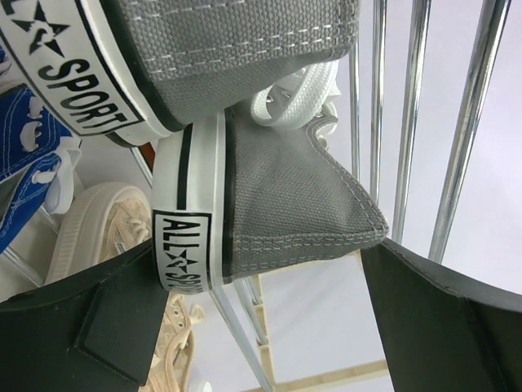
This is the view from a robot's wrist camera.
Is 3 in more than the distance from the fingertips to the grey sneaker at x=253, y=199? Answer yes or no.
yes

